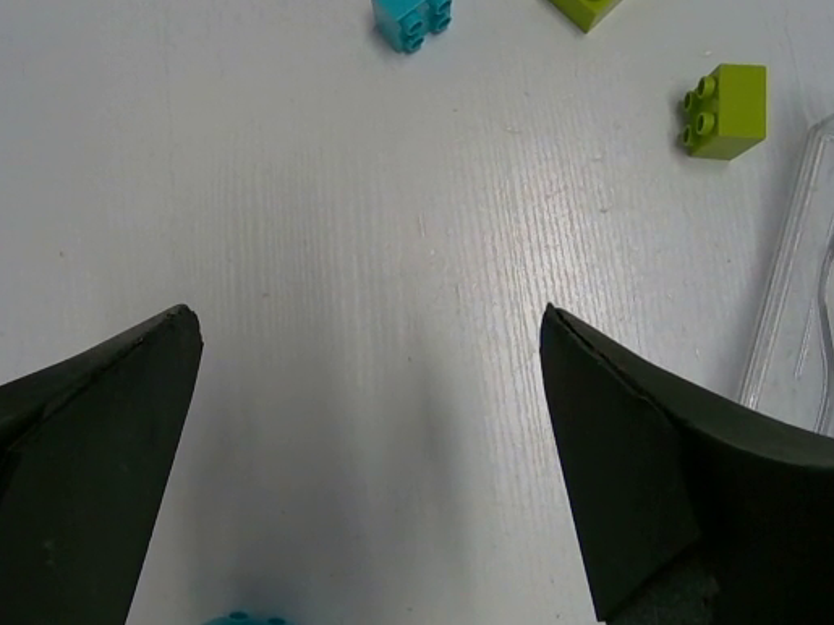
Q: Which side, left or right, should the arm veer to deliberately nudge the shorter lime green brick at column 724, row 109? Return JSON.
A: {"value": "right"}
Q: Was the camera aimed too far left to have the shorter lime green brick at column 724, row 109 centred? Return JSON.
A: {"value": "yes"}
